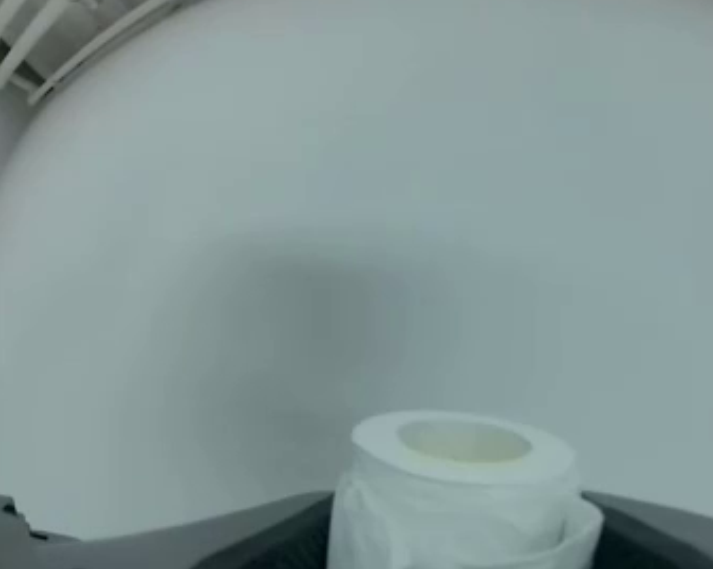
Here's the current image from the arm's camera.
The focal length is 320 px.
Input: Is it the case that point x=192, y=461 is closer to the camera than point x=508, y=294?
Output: No.
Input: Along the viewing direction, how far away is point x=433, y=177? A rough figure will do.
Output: About 0.32 m from the camera.
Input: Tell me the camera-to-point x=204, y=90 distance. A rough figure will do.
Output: Approximately 0.57 m.
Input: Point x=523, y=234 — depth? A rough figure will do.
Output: That's 0.27 m.
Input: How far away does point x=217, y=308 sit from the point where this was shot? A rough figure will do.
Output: The depth is 0.36 m.
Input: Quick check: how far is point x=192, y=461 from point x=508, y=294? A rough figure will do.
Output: They're about 0.36 m apart.
